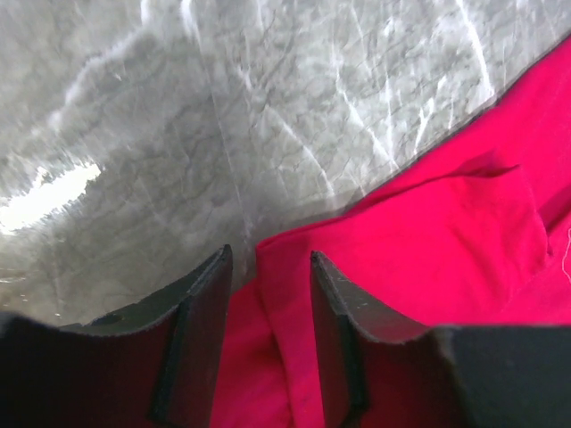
Estimate the distance between the fingertips and the red cloth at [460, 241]. Use cm. Use a full sentence.
=> The separation between the fingertips and the red cloth measures 12.6 cm.
